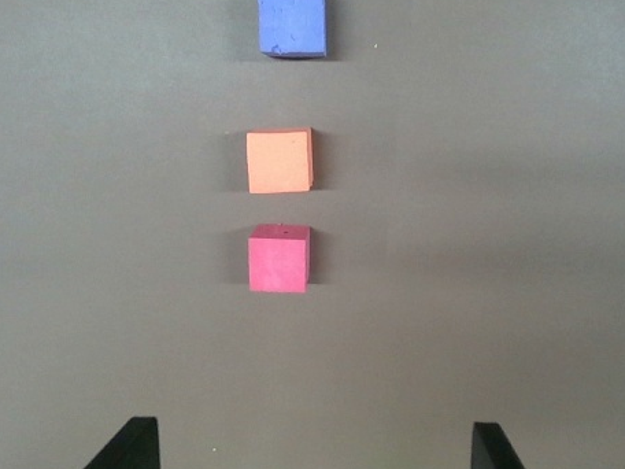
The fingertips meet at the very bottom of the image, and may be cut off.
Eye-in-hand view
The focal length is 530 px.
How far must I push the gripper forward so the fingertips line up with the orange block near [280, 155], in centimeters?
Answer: 37.1
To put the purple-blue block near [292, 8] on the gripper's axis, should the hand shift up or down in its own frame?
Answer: up
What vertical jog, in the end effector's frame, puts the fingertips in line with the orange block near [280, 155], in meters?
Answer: 0.124 up
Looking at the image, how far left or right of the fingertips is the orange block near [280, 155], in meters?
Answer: 0.059 to the left
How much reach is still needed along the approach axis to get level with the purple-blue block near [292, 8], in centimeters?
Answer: 35.0
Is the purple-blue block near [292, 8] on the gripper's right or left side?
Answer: left
